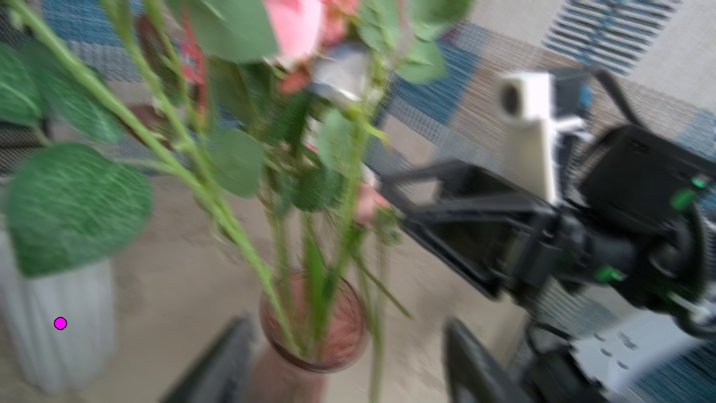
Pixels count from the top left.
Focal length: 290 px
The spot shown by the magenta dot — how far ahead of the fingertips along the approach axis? The gripper's remaining advance to be level with the spot shown by the magenta dot is 13.0 centimeters.
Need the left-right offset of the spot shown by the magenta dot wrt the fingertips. Laterally, the spot shown by the magenta dot lies away from the gripper tips by 27.3 centimeters left.
